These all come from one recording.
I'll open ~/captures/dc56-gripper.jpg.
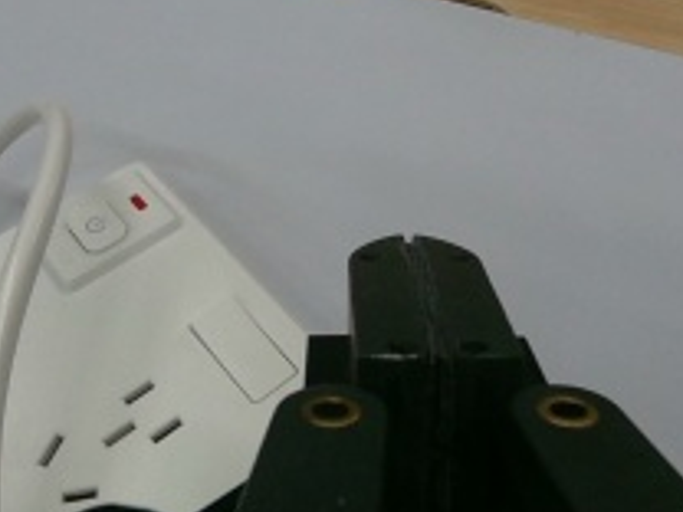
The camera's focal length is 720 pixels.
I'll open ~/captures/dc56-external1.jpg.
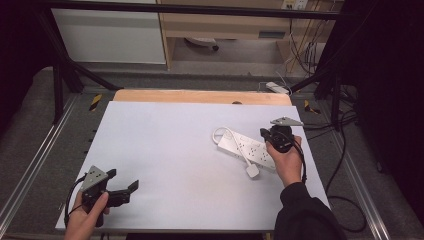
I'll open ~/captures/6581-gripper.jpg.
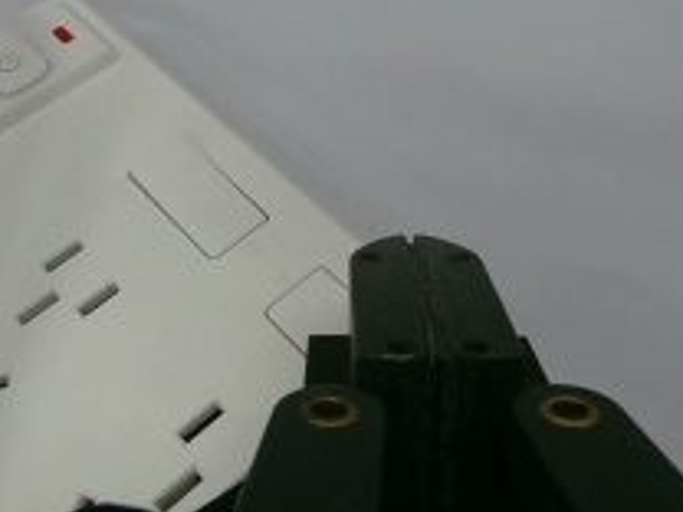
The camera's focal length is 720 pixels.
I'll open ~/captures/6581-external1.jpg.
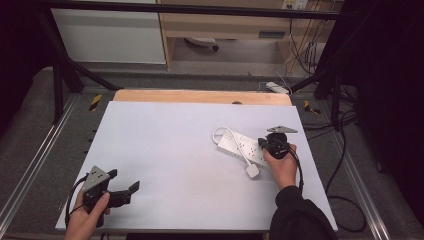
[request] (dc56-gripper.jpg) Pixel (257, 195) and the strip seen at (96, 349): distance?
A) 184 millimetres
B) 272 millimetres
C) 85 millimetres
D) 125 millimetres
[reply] C
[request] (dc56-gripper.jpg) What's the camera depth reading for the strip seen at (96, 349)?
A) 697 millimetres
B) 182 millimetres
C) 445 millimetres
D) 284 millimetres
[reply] B
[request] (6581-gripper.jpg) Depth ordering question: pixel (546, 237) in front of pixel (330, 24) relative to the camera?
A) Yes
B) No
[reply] A
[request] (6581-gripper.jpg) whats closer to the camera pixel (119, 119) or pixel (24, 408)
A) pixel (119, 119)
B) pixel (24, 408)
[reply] B
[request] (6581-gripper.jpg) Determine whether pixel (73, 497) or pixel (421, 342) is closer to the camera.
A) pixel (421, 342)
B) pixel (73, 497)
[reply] A
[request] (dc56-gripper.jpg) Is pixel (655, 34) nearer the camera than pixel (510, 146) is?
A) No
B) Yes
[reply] A
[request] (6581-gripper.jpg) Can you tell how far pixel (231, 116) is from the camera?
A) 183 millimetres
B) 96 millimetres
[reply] A
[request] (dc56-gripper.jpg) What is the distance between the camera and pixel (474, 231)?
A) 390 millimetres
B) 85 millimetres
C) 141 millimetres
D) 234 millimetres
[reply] D
